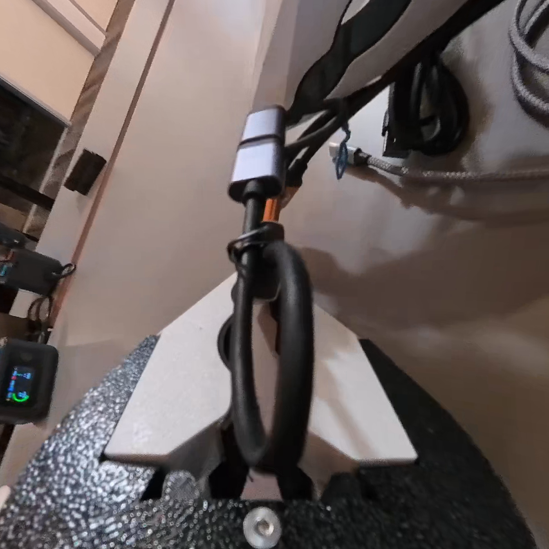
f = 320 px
Input: Pick the nearer of point [16, 463] and point [547, 256].
Output: Point [547, 256].
Input: What's the z-distance of point [13, 95] from the camera?
Output: 3179 mm.
Input: please estimate depth for point [225, 210]
Output: 243 mm.
Input: Point [265, 319] is it farther from camera than point [63, 150]?
Output: No.
Input: How far from the camera would you say point [355, 143] is?
Output: 197 mm.
